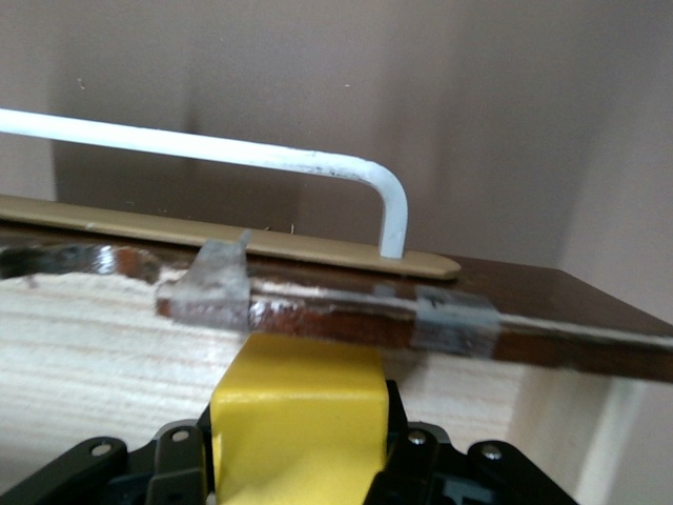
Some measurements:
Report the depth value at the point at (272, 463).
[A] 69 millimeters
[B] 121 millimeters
B
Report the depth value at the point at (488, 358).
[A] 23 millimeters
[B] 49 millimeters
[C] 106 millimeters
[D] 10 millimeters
C
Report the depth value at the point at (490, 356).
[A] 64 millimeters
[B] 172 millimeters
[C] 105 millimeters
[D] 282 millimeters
C
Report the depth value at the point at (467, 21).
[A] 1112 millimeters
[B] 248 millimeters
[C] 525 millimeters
B
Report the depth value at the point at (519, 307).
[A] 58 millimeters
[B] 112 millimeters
B
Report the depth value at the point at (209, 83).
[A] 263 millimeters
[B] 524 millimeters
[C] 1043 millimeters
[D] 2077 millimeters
A
